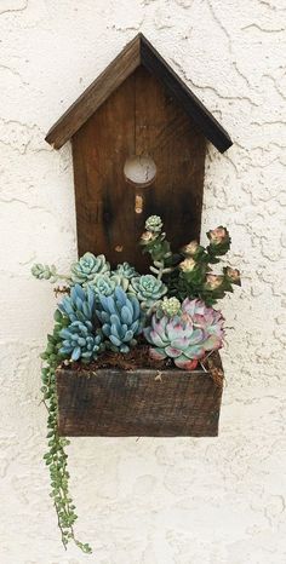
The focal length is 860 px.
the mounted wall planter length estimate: 16.4 inches
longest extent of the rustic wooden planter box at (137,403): 6.6 inches
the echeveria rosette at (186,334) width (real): 3.1 inches
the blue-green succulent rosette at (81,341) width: 1.8 inches
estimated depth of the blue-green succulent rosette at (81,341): 34.1 inches
